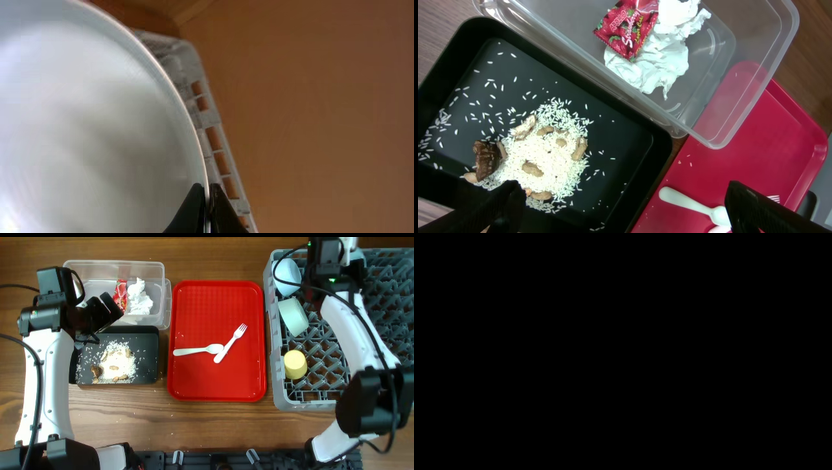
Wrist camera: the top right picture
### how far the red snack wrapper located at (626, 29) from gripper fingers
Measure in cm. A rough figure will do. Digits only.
21

